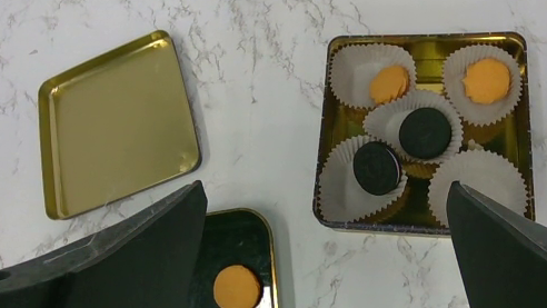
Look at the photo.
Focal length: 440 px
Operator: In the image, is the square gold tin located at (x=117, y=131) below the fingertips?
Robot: no
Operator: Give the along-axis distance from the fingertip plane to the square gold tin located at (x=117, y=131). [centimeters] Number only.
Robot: 23.3
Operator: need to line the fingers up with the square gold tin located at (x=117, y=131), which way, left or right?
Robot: left
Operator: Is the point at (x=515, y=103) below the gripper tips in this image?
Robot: no
